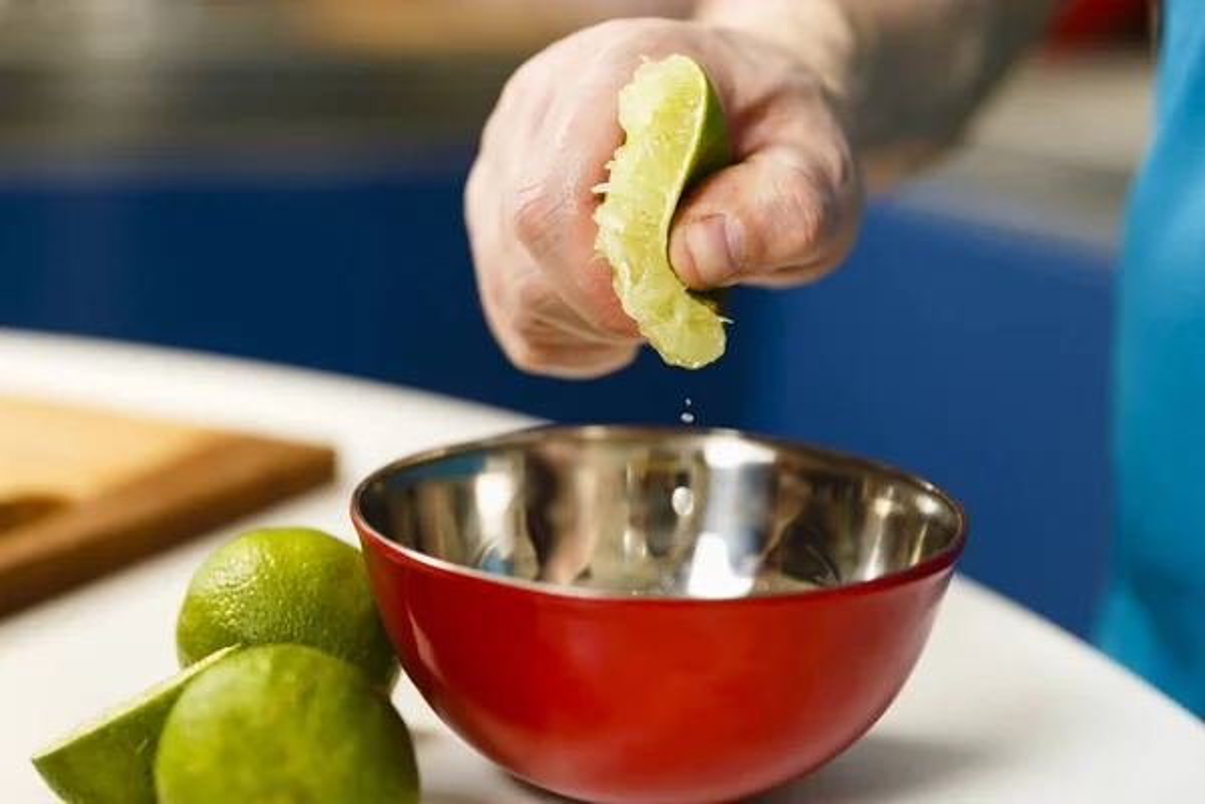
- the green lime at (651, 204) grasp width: 30 mm.
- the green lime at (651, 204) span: 70 mm.
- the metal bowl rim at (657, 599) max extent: 134 mm.
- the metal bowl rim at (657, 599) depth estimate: 554 mm.
